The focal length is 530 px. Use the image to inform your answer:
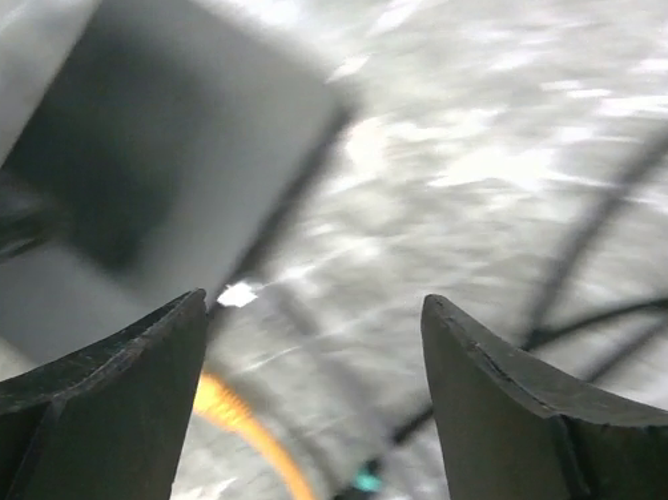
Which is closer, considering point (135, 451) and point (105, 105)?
point (135, 451)

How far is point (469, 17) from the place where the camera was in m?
0.205

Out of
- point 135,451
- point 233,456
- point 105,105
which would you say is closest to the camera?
point 135,451

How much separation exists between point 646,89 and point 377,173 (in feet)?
0.356

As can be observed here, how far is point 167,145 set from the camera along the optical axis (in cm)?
19.3

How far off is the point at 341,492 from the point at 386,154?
0.461 feet

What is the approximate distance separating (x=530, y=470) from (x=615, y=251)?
163 mm

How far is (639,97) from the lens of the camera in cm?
20.1

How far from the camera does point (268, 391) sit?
0.726ft

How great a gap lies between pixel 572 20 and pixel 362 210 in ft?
0.362

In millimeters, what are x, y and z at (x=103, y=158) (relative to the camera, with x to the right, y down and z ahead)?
(-87, -34, 196)

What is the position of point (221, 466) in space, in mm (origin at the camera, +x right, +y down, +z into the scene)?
(-48, 93, 225)

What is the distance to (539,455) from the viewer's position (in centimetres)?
6.5

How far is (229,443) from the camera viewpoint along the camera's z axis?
224 millimetres

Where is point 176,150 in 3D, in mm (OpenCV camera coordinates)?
(-59, -37, 193)

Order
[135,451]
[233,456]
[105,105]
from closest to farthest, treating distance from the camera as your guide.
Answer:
[135,451], [105,105], [233,456]

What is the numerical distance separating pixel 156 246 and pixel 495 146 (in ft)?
0.450

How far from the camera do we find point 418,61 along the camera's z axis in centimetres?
20.8

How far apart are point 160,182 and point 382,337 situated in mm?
106

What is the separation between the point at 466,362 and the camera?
0.100 metres

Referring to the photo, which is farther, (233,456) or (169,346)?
(233,456)

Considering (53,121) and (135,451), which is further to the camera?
(53,121)

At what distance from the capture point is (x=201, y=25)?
190 mm
